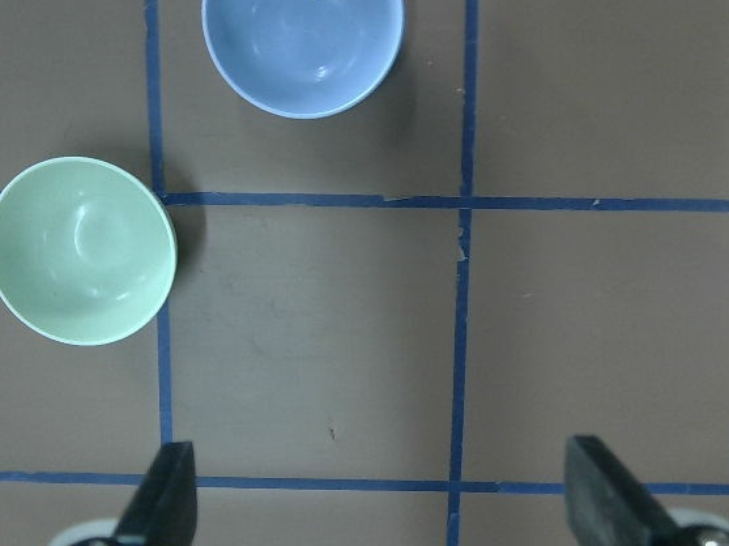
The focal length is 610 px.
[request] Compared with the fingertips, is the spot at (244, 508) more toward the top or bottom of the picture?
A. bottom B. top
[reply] A
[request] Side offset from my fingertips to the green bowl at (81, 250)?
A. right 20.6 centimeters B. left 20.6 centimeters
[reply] B
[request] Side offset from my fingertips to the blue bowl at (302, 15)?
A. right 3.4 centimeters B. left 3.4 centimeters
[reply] B
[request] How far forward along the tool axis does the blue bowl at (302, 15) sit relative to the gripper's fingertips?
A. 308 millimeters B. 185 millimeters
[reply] A
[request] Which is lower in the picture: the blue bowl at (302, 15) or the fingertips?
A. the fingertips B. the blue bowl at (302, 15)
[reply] A
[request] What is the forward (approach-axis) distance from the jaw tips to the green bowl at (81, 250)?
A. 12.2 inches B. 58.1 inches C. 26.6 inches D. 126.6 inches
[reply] A
